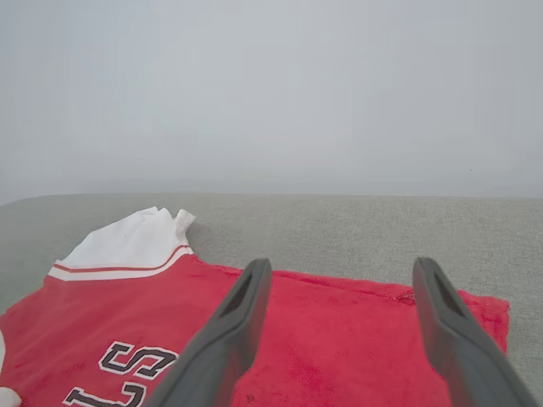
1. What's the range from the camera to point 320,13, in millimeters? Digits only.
473
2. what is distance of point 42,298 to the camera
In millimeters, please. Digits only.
381
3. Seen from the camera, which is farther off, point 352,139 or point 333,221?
point 352,139
